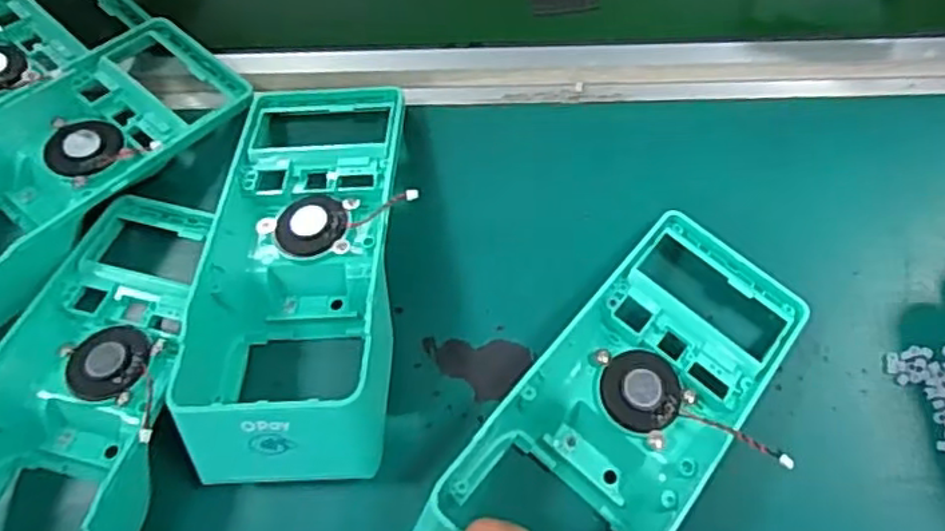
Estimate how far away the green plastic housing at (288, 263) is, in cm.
34.4
